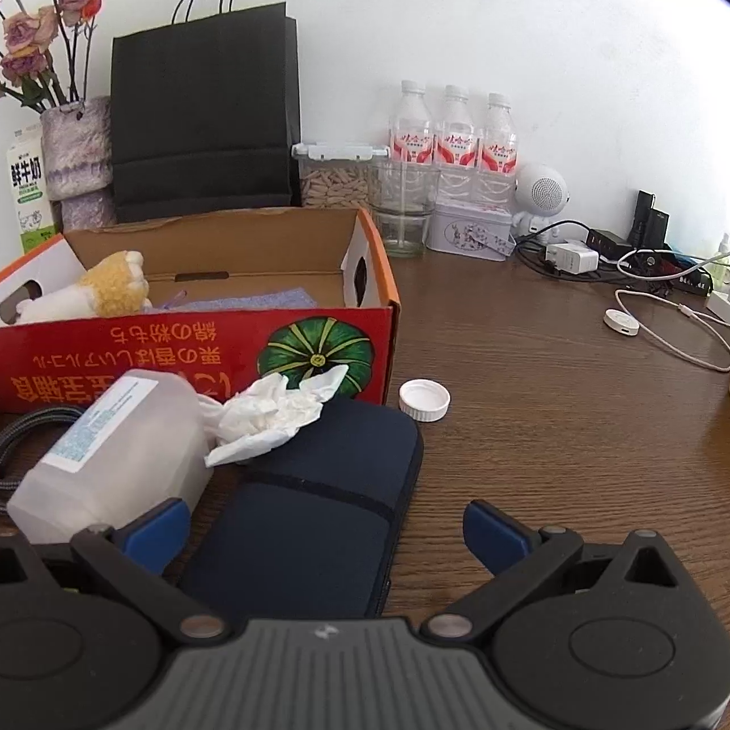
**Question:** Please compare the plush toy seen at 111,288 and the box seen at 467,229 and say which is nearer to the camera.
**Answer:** Should be the plush toy.

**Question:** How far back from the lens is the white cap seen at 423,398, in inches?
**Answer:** The white cap seen at 423,398 sits about 9.6 inches away.

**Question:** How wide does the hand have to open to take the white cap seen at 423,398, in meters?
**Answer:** Just about 0.031 meters.

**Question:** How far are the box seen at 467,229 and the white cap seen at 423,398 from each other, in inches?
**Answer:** Somewhere around 13.1 inches.

